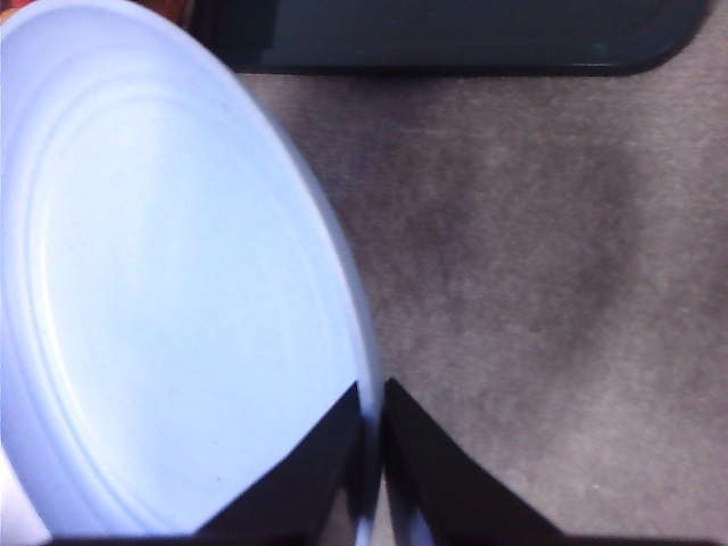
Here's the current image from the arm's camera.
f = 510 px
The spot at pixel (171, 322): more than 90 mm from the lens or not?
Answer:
yes
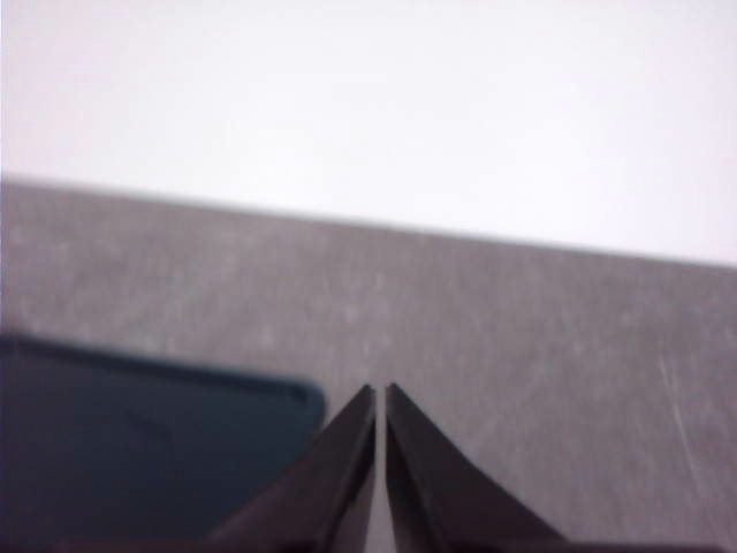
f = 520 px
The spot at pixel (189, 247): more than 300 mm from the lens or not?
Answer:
yes
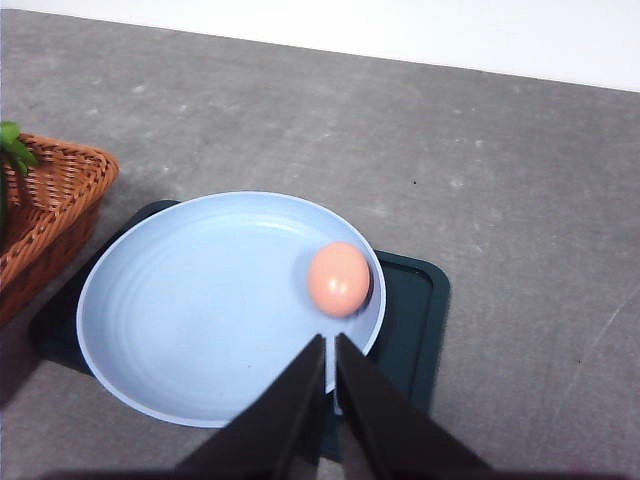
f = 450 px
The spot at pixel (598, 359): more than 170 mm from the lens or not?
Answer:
yes
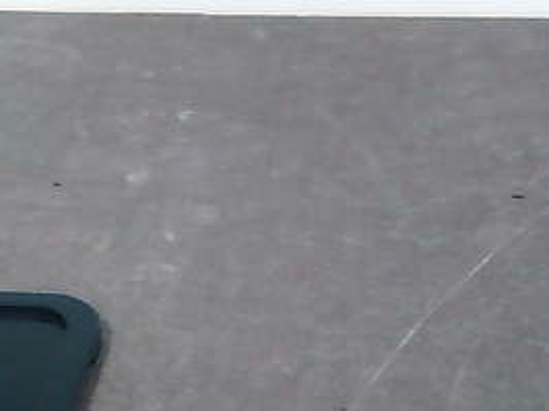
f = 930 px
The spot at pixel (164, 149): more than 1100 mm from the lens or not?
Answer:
no
